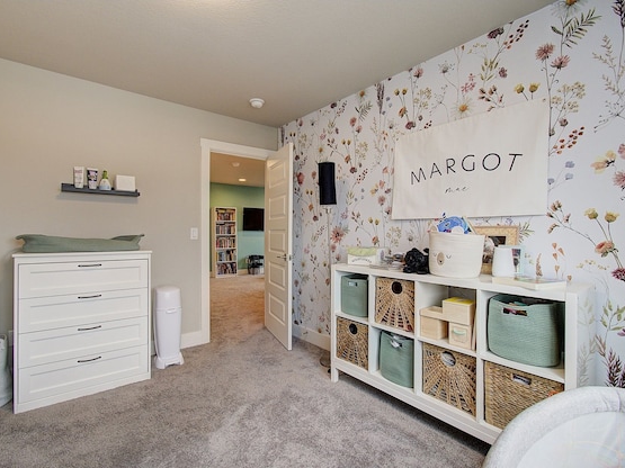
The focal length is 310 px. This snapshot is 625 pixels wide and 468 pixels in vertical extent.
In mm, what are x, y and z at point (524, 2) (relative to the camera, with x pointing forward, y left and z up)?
(1604, -1075, 1179)

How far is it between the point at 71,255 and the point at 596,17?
316 centimetres

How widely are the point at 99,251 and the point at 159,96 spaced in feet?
4.76

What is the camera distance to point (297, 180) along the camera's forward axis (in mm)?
3258

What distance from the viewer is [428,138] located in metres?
2.12

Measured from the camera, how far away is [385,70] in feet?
7.43

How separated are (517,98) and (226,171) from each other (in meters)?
5.19

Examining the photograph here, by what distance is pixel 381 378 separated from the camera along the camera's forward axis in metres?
1.95

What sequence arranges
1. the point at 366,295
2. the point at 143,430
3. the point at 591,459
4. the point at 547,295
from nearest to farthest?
1. the point at 591,459
2. the point at 547,295
3. the point at 143,430
4. the point at 366,295

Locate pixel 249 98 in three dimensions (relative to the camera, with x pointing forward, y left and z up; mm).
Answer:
(2669, 559, 1193)

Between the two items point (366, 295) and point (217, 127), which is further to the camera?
point (217, 127)

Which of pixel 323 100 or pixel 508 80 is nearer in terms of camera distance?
pixel 508 80

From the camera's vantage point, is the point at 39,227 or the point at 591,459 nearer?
the point at 591,459

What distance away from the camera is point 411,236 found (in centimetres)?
223

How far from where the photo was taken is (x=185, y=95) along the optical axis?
260 centimetres

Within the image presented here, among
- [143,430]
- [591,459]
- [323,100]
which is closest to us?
[591,459]

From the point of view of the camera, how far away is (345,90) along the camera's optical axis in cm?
259

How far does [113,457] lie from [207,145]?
246cm

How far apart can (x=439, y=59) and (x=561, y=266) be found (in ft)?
4.83

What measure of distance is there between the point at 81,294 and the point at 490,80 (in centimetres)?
288

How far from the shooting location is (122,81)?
7.72 feet

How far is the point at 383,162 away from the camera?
242cm

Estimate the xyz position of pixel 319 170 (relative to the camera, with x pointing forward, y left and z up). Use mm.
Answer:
(2715, -55, 564)
